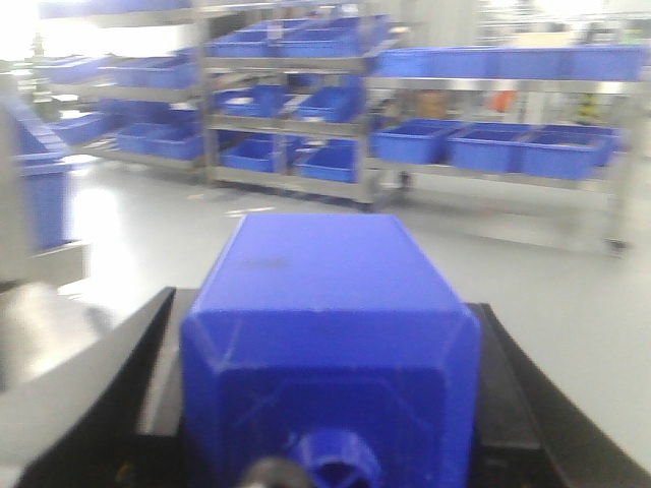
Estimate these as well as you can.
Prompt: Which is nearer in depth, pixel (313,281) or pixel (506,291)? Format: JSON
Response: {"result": "pixel (313,281)"}

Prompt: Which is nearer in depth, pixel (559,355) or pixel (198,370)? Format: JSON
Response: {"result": "pixel (198,370)"}

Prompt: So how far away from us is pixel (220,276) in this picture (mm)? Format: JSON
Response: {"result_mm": 91}

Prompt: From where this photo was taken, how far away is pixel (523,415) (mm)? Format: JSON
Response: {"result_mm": 81}

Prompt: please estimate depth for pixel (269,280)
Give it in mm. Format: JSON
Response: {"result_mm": 90}

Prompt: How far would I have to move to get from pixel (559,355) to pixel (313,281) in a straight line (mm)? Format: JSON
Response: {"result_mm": 1946}

